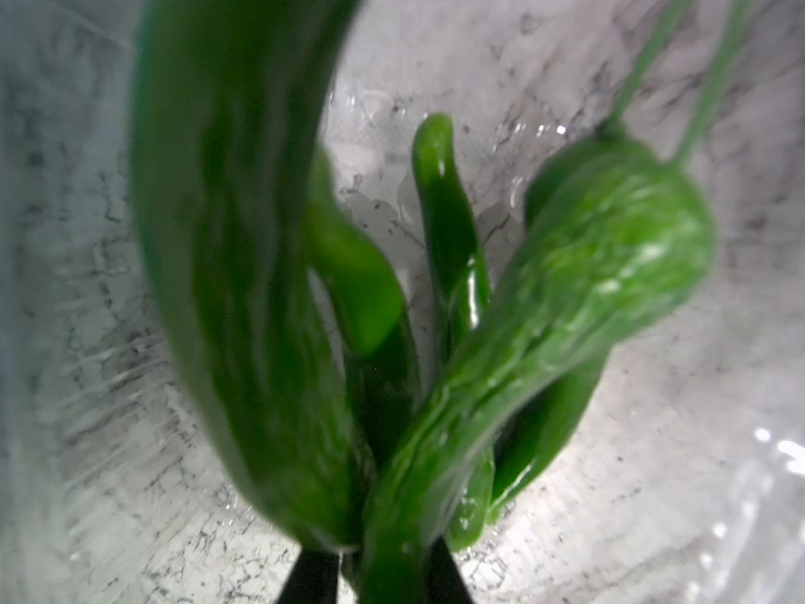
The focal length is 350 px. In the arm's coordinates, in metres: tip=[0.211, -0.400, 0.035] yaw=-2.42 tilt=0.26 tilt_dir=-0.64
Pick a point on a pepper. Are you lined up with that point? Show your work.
Pepper: at (445, 251)
Spot straight below the gripper: (364, 510)
Offset right in the image: about 0.021 m
Offset up in the image: about 0.064 m
Image right, in the arm's axes = (cos(yaw), sin(yaw)) = (cos(-2.42), sin(-2.42)) = (-0.751, -0.661)
Image up, in the arm's axes = (-sin(yaw), cos(yaw)) = (0.661, -0.751)
Move = offset right * image right + offset up * image up = 0.021 * (-0.751, -0.661) + 0.064 * (0.661, -0.751) = (0.027, -0.062) m
Goal = tip + move = (0.211, -0.400) + (0.027, -0.062) = (0.238, -0.462) m
Distance to move = sqrt(0.027^2 + (-0.062)^2) = 0.068 m
Lined up (within 0.02 m)? 0.068 >= 0.02, so no
